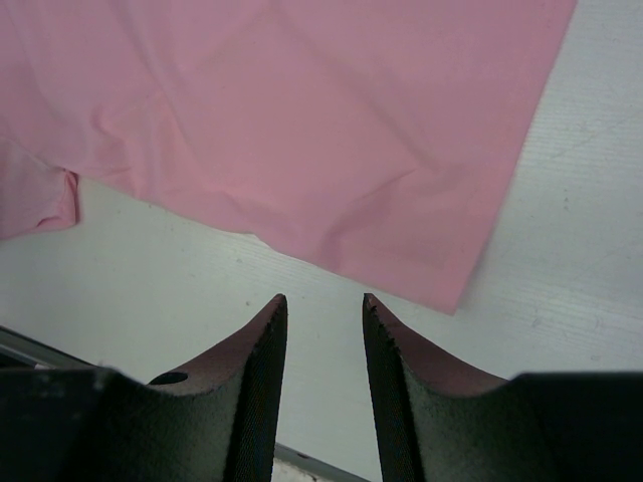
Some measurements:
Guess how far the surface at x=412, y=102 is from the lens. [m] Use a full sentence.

Relative to the camera, the surface at x=412, y=102 sits at a depth of 0.257 m.

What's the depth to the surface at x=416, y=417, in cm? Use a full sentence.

The surface at x=416, y=417 lies at roughly 6.2 cm from the camera.

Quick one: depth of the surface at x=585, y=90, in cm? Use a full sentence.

Measured from the camera, the surface at x=585, y=90 is 22.5 cm away.

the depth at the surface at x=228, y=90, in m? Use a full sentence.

The depth of the surface at x=228, y=90 is 0.297 m.

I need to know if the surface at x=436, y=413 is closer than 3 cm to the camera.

no

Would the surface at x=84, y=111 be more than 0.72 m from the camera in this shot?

no

